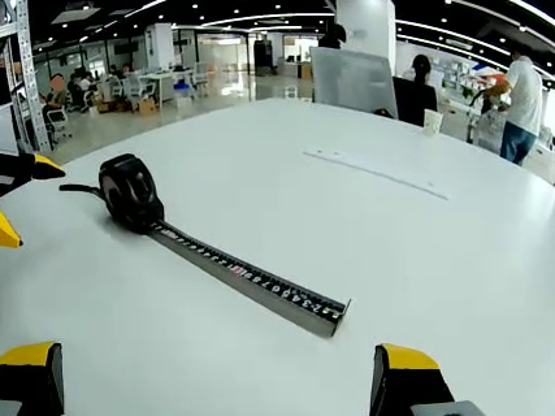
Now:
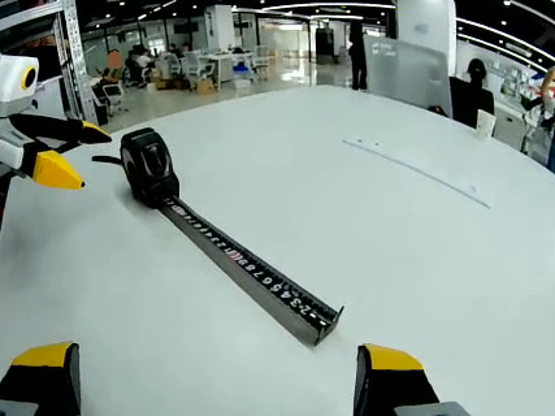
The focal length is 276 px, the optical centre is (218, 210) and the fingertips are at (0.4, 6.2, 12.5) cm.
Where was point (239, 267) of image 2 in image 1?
[246, 280]
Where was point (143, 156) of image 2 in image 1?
[129, 183]
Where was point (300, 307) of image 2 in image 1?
[312, 306]
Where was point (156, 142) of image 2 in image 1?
[141, 168]
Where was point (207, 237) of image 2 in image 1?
[205, 257]
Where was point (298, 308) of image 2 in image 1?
[310, 308]
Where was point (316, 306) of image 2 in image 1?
[326, 303]
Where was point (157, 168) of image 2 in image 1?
[144, 194]
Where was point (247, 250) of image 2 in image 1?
[249, 264]
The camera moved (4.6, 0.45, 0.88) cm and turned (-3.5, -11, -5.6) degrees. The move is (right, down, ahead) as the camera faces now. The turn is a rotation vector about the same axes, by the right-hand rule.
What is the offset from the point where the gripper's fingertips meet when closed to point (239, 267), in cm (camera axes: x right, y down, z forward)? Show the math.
Same point in image 1: (246, 280)
Lens distortion: small
With the camera's turn undone = (246, 280) rotated by (3.5, 11, 5.6) degrees = (294, 270)
Disparity in x = 294 - 239 = 55 px
Pixels from centre = 294 - 218 = 76 px
Depth = (focal length * move right - pixels from centre * move ahead) / disparity = (276 * 4.6 - 76 * 0.88) / 55 = (1269.6 - 66.88) / 55 = 1202.72 / 55 = 21.9 cm
Right of the camera = (x - centre x) * depth / focal length = (239 - 218) * 21.9 / 276 = 1.7 cm
Down from the camera = (y - centre y) * depth / focal length = (267 - 210) * 21.9 / 276 = 4.5 cm
Offset = (right, down, depth) - fingertips = (1.7, 4.5, 21.9) - (0.4, 6.2, 12.5) = (1.3, -1.7, 9.4) cm
Between the fingers? no
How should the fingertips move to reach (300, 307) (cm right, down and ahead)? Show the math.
Same point in image 1: (312, 306)
Lens distortion: noticeable, but triangulation still works here
With the camera's turn undone = (312, 306) rotated by (3.5, 11, 5.6) degrees = (363, 307)
Disparity in x = 363 - 300 = 63 px
Pixels from centre = 363 - 218 = 145 px
Depth = (focal length * move right - pixels from centre * move ahead) / disparity = (276 * 4.6 - 145 * 0.88) / 63 = (1269.6 - 127.6) / 63 = 1142 / 63 = 18.1 cm
Right of the camera: about 5.8 cm
Down from the camera: about 6.9 cm
Offset = (right, down, depth) - fingertips = (5.8, 6.9, 18.1) - (0.4, 6.2, 12.5) = (5.4, 0.7, 5.6) cm
Between the fingers? no
